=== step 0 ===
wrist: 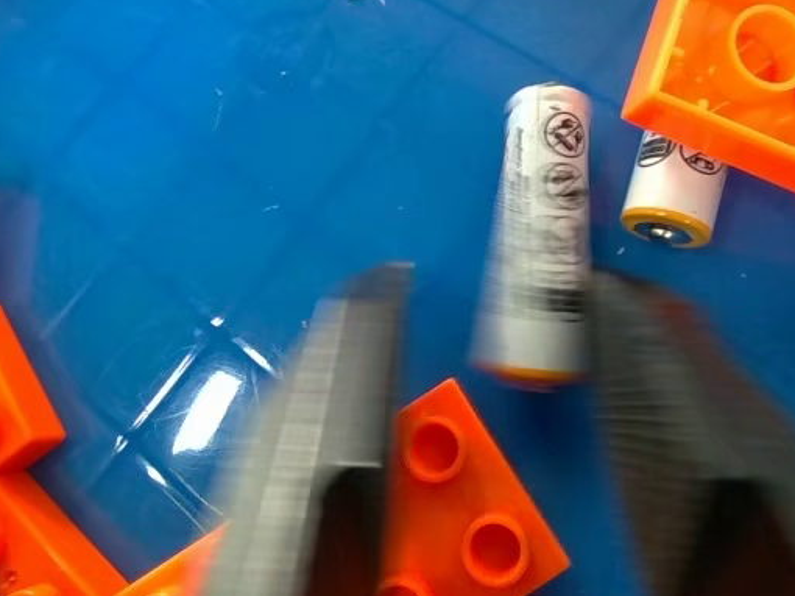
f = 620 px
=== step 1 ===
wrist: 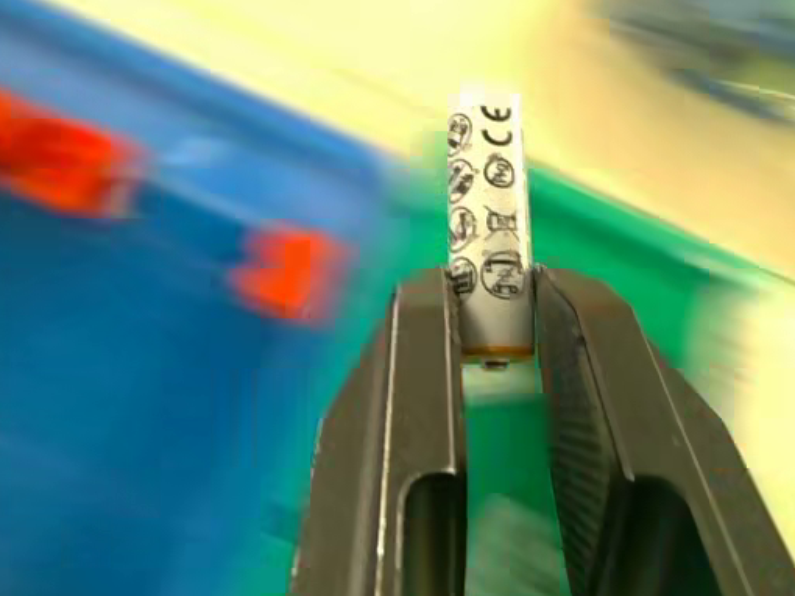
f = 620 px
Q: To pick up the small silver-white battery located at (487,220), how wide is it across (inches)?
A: Approximately 0.5 in.
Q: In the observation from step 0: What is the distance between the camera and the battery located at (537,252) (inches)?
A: Approximately 4.0 in.
